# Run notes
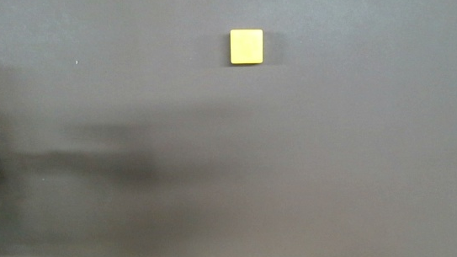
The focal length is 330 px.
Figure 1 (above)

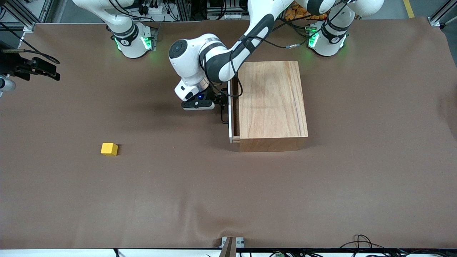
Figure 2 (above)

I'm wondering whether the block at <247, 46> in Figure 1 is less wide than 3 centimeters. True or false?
False

